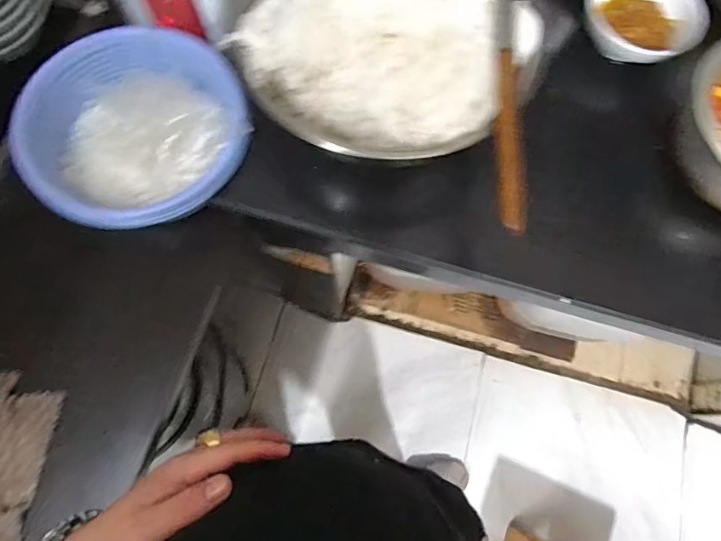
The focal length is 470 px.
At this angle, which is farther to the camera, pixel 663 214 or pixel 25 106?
pixel 663 214

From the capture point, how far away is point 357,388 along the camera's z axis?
134.2cm

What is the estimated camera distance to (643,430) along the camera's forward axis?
132.5 centimetres

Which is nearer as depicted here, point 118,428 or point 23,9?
point 118,428

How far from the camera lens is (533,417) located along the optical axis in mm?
1363

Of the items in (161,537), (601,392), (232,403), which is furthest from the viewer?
(601,392)

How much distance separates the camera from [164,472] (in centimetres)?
34.4

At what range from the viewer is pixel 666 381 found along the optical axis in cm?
136.6

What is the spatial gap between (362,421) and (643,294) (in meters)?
0.770

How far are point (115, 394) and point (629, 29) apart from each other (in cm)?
95.3

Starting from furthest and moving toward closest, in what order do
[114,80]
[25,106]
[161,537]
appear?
[114,80] → [25,106] → [161,537]

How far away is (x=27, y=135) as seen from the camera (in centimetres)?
66.8

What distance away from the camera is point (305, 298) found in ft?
4.549

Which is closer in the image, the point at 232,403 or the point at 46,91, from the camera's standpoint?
the point at 46,91

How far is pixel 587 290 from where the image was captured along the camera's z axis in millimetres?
939

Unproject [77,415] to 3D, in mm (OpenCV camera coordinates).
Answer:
(-382, 196, 673)

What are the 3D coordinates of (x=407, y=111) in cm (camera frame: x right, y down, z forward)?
(5.8, -19.1, 55.5)

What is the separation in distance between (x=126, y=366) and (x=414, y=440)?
2.779 feet

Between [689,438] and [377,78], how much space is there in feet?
4.546

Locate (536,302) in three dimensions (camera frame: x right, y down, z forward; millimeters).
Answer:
(489, 89, 1282)

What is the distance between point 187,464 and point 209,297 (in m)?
0.409

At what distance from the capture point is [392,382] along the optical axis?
1340 millimetres

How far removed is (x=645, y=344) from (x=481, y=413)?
53.0 cm
